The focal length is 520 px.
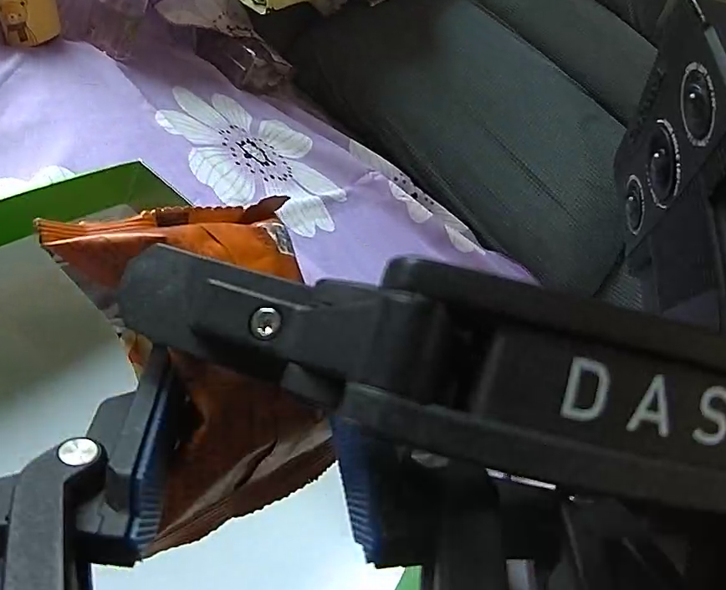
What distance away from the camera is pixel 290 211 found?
0.494 m

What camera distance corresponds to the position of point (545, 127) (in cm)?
78.3

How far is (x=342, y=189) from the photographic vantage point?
0.616 metres

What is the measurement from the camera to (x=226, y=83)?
64.9 centimetres

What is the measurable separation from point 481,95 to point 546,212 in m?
0.217

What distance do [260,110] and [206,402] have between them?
618 millimetres

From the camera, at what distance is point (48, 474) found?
6.6 cm

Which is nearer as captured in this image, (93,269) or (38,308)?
(93,269)

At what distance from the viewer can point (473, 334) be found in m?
0.050

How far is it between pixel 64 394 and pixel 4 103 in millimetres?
281

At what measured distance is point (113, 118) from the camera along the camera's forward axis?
416 millimetres

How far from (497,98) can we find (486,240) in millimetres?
235

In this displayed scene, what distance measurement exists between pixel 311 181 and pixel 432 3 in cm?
48.9

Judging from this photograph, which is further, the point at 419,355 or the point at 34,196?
the point at 34,196

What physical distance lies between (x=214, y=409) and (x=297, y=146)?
0.567 m

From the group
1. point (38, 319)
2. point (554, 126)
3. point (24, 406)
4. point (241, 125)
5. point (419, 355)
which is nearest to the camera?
point (419, 355)

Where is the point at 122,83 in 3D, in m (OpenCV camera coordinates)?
(-0.246, -0.219, 0.459)

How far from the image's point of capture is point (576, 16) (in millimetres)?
828

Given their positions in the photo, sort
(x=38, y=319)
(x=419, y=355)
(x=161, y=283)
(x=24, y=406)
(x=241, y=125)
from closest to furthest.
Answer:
(x=419, y=355)
(x=161, y=283)
(x=24, y=406)
(x=38, y=319)
(x=241, y=125)

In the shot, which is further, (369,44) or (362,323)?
(369,44)

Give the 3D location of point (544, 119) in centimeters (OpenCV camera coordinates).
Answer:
(31.4, -27.8, 78.6)

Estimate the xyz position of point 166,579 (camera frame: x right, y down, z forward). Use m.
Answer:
(-0.082, 0.135, 0.200)

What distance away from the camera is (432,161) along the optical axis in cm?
79.4
